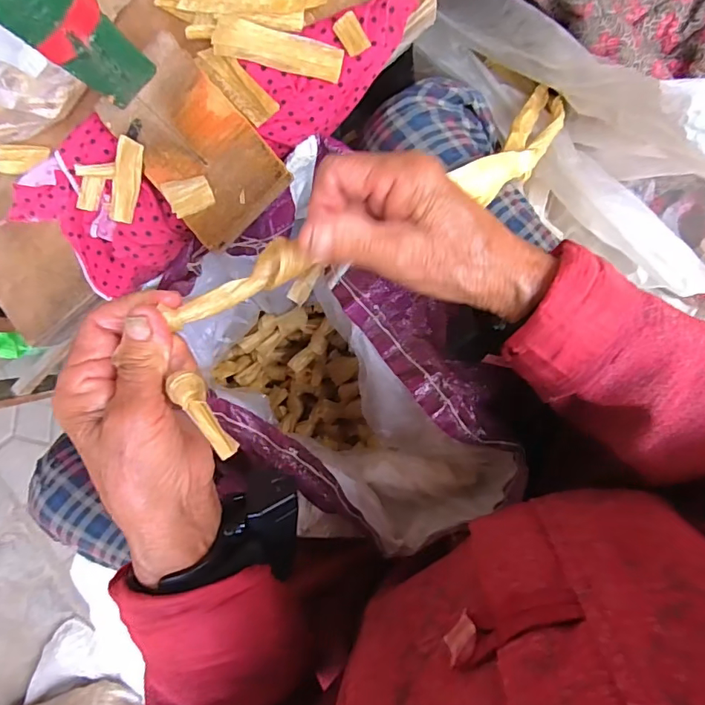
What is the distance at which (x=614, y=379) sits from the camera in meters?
0.25

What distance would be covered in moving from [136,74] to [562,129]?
1.318 feet

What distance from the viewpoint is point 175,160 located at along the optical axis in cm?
32.9

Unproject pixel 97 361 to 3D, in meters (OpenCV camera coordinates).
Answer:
(-0.126, 0.004, 0.237)

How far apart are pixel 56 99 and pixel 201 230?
0.14 meters

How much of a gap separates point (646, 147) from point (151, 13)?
1.350 ft

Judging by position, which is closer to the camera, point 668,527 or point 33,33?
point 668,527

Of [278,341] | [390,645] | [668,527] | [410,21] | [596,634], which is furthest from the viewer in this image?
[278,341]

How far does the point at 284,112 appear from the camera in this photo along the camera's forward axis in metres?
0.33

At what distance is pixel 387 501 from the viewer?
359 mm

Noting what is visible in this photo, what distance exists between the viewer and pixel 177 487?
23.8 cm

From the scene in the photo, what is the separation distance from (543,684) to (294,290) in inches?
10.86

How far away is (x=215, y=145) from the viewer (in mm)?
326

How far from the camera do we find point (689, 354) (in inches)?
9.42

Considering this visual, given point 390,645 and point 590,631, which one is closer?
point 590,631

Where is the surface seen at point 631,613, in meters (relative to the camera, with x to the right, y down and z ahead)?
(0.102, 0.096, 0.181)

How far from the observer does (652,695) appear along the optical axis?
0.498 feet

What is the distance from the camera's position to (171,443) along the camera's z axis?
0.23m

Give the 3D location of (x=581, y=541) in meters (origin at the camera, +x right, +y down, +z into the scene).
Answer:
(0.104, 0.086, 0.223)

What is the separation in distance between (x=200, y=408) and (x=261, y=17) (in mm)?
272

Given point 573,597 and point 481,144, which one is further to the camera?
point 481,144

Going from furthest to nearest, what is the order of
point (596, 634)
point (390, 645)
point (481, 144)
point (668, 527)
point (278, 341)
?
1. point (278, 341)
2. point (481, 144)
3. point (390, 645)
4. point (668, 527)
5. point (596, 634)

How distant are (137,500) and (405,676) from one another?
0.474ft
